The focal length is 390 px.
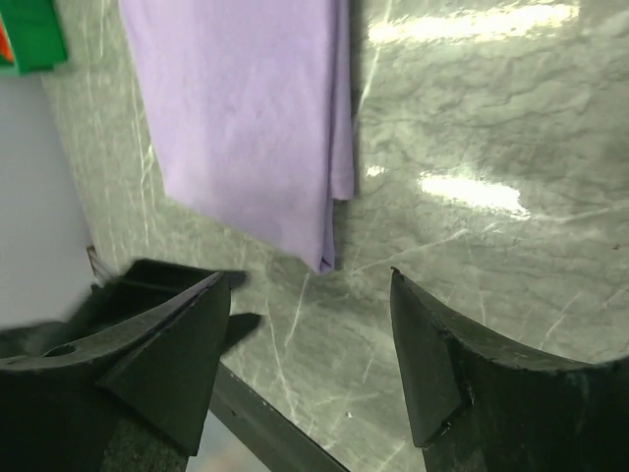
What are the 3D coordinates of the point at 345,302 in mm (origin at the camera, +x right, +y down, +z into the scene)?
(17, 49, 280)

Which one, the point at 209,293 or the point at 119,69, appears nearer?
the point at 209,293

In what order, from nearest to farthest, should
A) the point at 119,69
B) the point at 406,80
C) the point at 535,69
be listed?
the point at 535,69 → the point at 406,80 → the point at 119,69

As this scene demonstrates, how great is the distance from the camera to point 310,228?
0.260m

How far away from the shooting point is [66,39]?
0.509m

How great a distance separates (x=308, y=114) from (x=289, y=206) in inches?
2.64

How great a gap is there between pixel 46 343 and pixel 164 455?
0.163 m

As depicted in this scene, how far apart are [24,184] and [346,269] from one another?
2.395 feet

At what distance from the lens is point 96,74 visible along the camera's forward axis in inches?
18.60

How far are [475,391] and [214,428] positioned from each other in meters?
0.626

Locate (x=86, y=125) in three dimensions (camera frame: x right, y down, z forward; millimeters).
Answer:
(-347, -160, 564)

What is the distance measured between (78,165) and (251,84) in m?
0.567

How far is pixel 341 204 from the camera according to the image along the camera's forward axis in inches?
9.88

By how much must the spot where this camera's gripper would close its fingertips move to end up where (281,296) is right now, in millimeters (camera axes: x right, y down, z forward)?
(-30, 36, 188)

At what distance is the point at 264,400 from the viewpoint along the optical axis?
1.437ft

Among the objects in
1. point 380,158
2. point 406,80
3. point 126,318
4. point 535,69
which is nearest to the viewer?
point 535,69

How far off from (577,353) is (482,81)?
13.1cm

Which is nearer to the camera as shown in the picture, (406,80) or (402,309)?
(402,309)

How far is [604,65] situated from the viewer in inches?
5.38

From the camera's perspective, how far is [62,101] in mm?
612

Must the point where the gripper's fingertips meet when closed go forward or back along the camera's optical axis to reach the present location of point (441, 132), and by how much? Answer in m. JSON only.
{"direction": "forward", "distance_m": 0.038}

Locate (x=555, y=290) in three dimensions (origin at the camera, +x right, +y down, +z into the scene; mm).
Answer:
(106, 26, 174)

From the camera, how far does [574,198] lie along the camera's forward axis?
0.157 meters

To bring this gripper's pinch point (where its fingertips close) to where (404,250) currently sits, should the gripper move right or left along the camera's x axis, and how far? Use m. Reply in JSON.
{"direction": "right", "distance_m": 0.053}

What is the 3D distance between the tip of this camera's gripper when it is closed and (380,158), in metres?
0.099

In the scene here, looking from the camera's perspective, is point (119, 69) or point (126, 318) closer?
point (126, 318)

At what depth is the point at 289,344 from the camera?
0.356m
